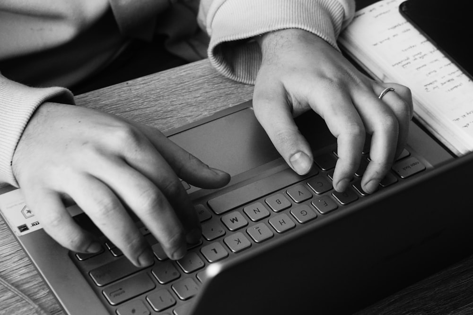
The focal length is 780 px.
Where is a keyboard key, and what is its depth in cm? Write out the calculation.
Position in the image: (253, 191)
Endpoints: (211, 208), (313, 171)
Span in the image = sqrt((313 - 211)**2 + (208 - 171)**2) = 109 px
True span ~ 9.0 cm
Distance = focal length * true span / span in the image = 780 * 9.0 / 109 = 64.4 cm
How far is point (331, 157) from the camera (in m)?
0.68
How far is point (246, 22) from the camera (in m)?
0.78
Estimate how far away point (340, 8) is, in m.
0.79
